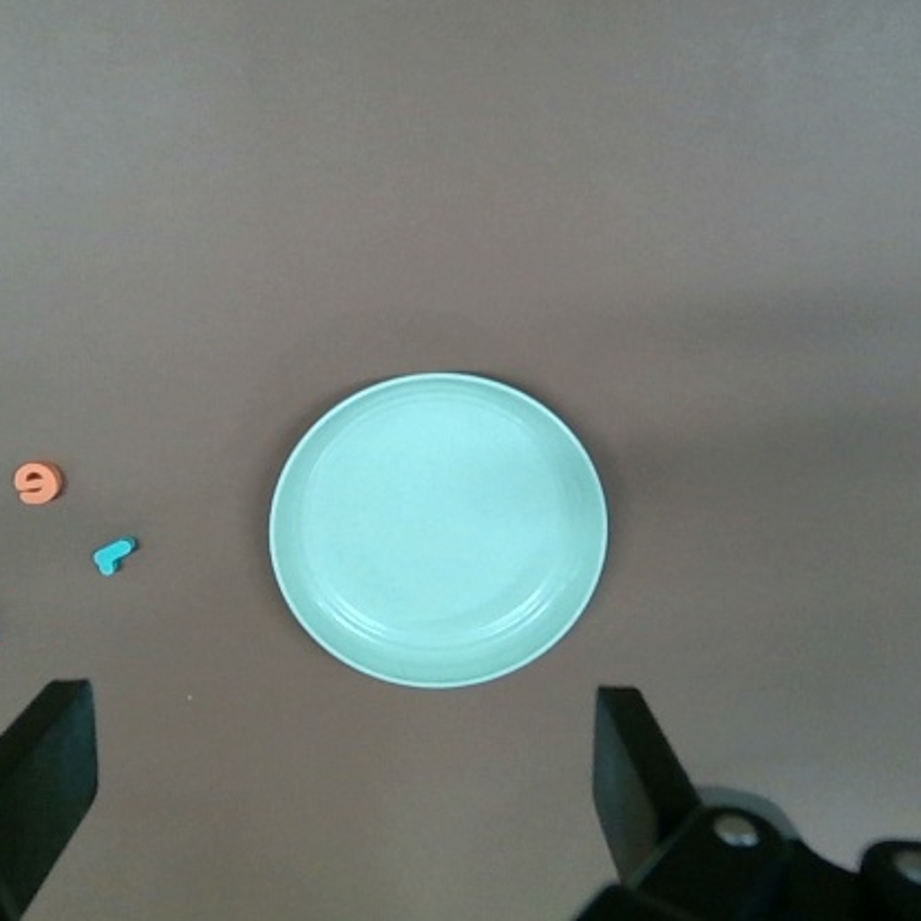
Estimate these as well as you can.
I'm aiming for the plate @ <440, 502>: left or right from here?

Right

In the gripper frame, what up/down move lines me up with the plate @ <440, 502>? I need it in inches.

1.8 inches down

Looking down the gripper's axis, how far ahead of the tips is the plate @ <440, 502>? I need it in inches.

Approximately 13.9 inches

